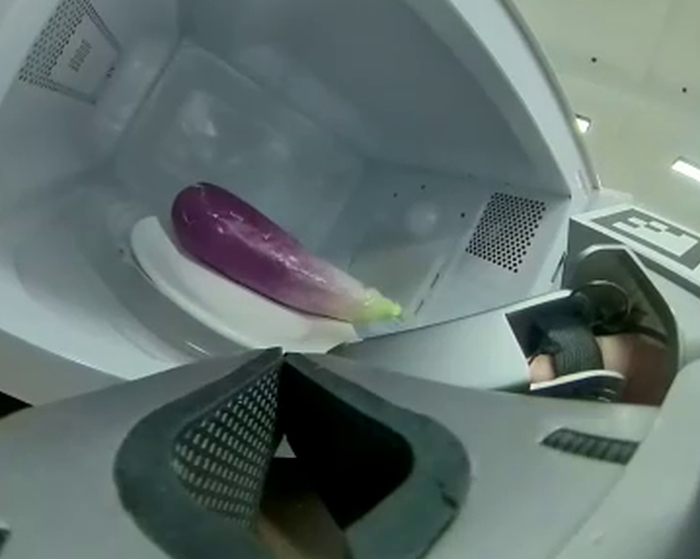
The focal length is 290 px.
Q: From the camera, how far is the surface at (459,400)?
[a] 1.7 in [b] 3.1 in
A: b
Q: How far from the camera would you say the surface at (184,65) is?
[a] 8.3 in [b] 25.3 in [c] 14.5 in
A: a
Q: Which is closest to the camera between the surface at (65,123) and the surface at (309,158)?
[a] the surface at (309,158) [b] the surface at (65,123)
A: b
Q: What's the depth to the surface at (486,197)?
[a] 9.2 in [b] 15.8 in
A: a
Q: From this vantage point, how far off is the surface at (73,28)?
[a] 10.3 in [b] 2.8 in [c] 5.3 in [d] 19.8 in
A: b
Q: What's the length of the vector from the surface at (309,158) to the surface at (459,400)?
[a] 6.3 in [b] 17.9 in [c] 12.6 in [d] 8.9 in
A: c
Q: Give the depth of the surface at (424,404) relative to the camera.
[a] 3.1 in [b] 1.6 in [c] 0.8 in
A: a
